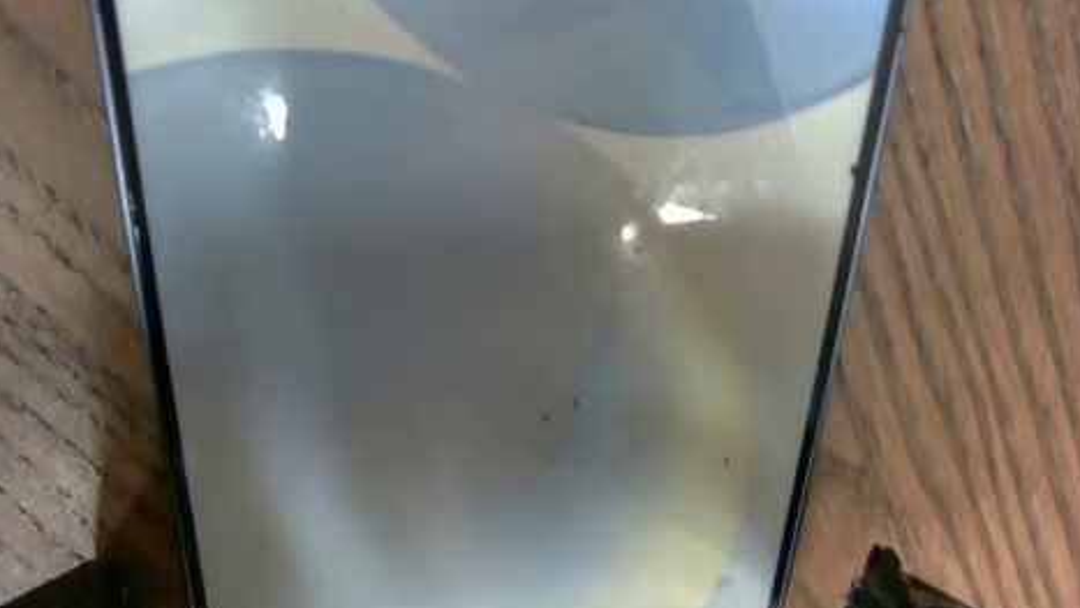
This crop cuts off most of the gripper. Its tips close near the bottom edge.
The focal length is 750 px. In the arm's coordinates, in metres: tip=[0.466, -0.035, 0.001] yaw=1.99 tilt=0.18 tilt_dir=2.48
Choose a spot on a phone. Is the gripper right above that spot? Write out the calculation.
Phone: pixel (496, 137)
Spot straight below the gripper: (494, 604)
Gap right in the picture ≈ -0.001 m
Gap up in the picture ≈ 0.057 m
Picture right, in the arm's axes = (cos(yaw), sin(yaw)) = (cos(1.99), sin(1.99)) = (-0.407, 0.913)
Picture up, in the arm's axes = (-sin(yaw), cos(yaw)) = (-0.913, -0.407)
Move = gap right * picture right + gap up * picture up = -0.001 * (-0.407, 0.913) + 0.057 * (-0.913, -0.407) = (-0.052, -0.024) m
New position = tip + move = (0.466, -0.035) + (-0.052, -0.024) = (0.414, -0.059) m
Distance to move = sqrt((-0.052)^2 + (-0.024)^2) = 0.057 m
Lined up (within 0.02 m)? 0.057 >= 0.02, so no
